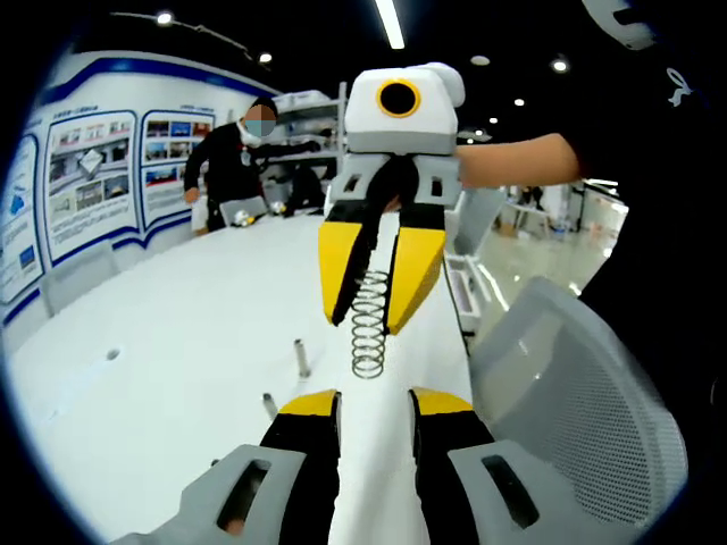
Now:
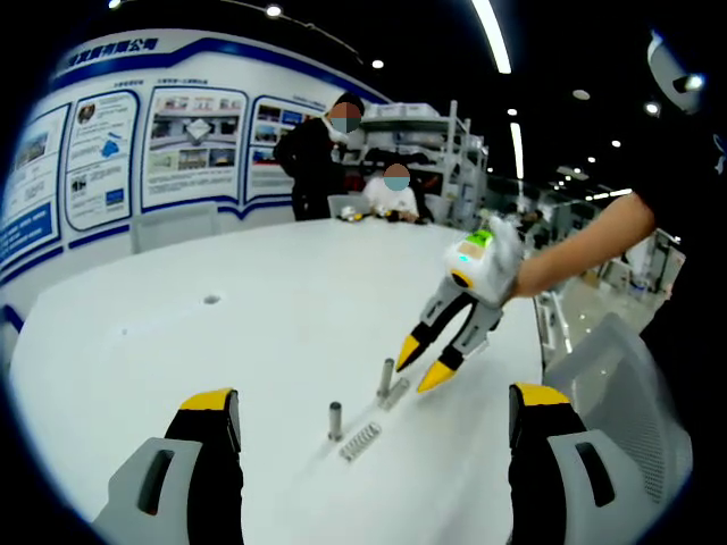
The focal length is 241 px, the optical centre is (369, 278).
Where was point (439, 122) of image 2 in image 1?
[328, 106]
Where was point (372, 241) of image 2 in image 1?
[264, 243]
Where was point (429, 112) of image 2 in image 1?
[319, 98]
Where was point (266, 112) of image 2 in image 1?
[155, 128]
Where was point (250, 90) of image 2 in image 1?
[138, 107]
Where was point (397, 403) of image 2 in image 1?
hidden
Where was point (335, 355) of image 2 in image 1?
[227, 392]
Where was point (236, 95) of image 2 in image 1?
[125, 116]
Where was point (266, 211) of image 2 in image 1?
[166, 234]
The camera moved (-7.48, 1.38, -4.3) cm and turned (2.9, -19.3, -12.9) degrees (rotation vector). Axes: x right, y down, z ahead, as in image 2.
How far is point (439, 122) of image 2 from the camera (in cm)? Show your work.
In image 1: (328, 106)
Lens distortion: too large to triangulate
Depth by eye ≈ 200.8 cm
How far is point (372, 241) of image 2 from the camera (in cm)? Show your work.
In image 1: (264, 243)
Lens distortion: too large to triangulate
Depth by eye ≈ 101.2 cm
